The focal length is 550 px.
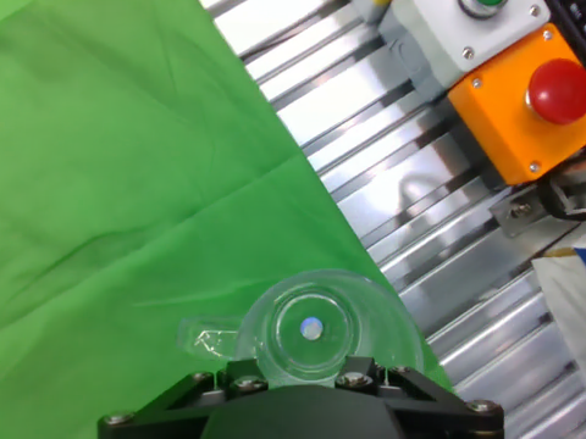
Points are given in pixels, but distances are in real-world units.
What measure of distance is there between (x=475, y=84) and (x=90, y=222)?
26.8cm

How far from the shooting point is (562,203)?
37.1 centimetres

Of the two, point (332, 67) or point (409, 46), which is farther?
point (332, 67)

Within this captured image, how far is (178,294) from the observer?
1.256 feet

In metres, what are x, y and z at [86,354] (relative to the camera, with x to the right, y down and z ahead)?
(-0.138, 0.090, 0.377)

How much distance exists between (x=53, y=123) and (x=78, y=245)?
85 mm

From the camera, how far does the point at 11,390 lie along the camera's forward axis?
0.37 meters

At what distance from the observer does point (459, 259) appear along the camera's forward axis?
0.40m

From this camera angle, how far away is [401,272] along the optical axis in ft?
1.30

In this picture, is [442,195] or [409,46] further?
[442,195]

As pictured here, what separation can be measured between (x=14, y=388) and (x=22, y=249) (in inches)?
3.61

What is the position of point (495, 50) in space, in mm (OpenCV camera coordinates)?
(123, -103, 334)

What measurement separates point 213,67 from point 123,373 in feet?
0.72

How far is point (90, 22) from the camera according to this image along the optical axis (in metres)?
0.38

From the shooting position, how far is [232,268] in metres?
0.39

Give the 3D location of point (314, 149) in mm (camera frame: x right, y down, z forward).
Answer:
(15, -51, 397)

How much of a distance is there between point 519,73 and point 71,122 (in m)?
0.30

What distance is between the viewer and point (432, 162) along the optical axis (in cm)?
40.3

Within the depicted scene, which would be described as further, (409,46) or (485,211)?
(485,211)

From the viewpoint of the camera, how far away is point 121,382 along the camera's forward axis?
37.8cm

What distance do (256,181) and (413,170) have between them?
0.12m
